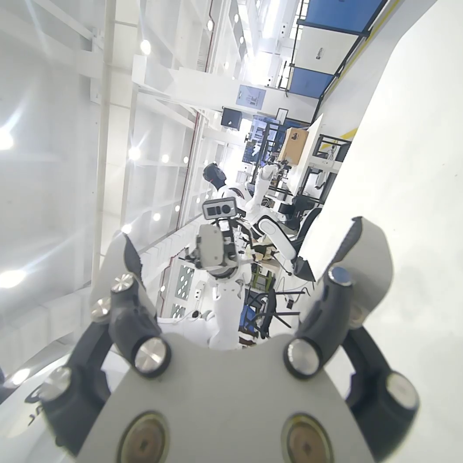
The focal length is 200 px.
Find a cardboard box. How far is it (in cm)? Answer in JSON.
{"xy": [295, 137], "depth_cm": 164.4}
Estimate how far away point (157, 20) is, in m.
3.992
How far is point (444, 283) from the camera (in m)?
0.189
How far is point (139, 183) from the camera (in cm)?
485.5
